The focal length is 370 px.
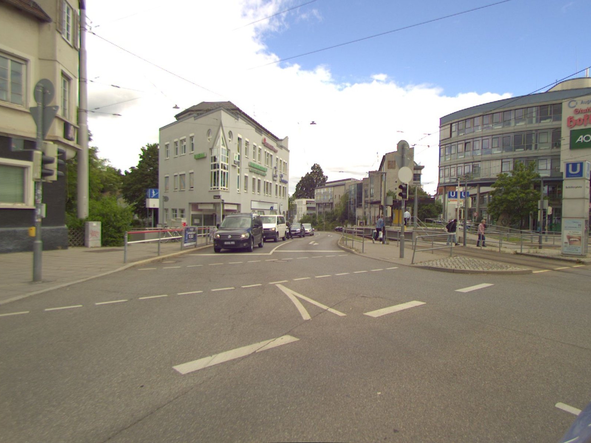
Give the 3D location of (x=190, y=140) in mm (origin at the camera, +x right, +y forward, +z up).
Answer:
(-9776, 34318, 7201)

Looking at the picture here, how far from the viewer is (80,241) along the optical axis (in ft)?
58.2

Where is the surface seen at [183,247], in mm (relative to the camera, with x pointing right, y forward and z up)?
(-5455, 18190, -1224)

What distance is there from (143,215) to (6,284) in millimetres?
44156

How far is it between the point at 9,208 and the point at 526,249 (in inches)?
900

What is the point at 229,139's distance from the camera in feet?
104

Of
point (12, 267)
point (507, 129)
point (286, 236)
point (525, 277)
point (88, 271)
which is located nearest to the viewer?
point (525, 277)

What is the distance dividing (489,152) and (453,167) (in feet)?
22.5

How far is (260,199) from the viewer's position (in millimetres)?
39151

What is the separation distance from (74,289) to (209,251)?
9571 millimetres

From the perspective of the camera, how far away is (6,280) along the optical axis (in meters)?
8.51

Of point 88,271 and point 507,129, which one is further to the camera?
point 507,129

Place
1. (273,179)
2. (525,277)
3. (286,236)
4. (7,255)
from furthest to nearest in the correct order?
(273,179) → (286,236) → (7,255) → (525,277)

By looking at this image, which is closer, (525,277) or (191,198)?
(525,277)

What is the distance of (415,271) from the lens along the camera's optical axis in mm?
10199

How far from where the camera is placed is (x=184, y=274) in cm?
946

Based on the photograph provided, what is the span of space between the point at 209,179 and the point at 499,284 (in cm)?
2656

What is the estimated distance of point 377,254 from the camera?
14278mm

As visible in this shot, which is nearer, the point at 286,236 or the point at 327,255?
the point at 327,255

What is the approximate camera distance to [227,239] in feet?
53.6

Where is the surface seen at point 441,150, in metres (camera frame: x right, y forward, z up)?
(24.81, 61.21, 11.65)

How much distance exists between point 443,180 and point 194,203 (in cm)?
4390

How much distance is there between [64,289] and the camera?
24.6ft
